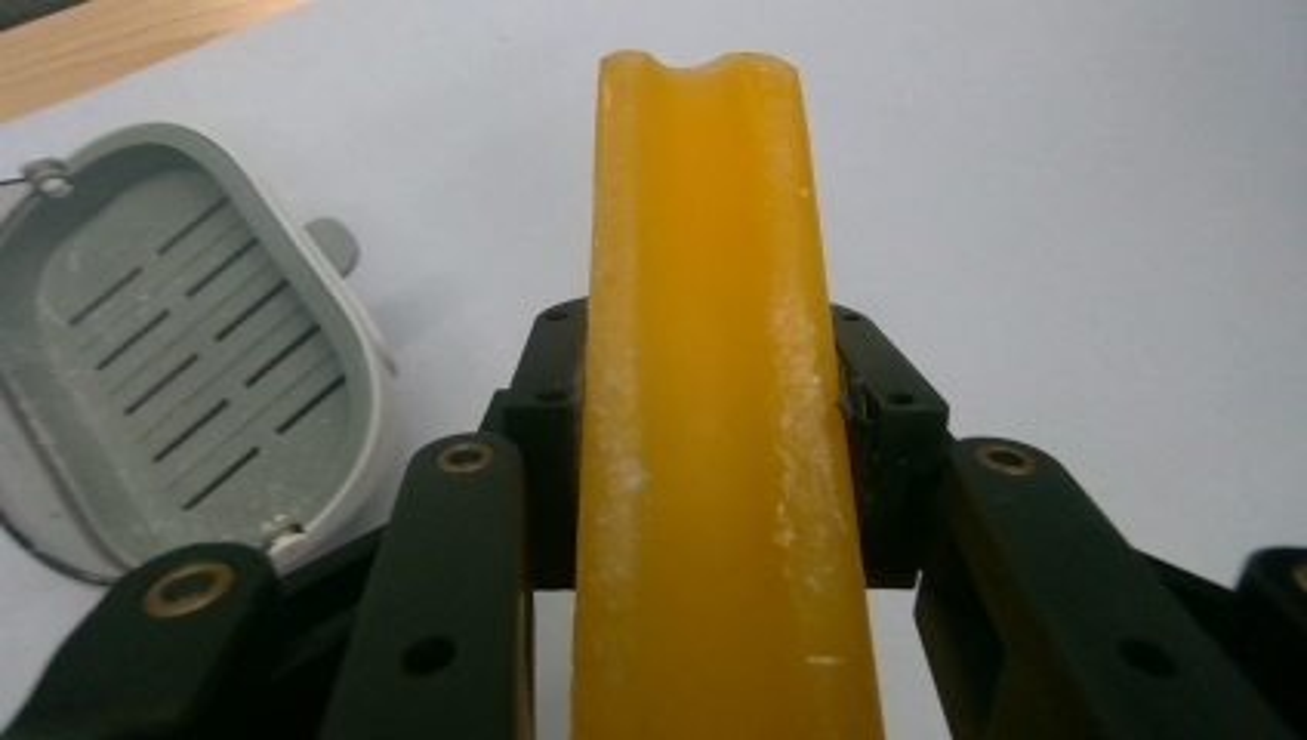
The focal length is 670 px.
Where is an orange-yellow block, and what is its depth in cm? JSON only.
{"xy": [722, 639], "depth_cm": 7.0}
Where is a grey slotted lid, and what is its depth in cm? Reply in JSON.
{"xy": [192, 383], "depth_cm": 18.2}
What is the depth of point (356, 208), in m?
0.237
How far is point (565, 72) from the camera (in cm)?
26.7
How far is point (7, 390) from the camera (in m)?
0.175
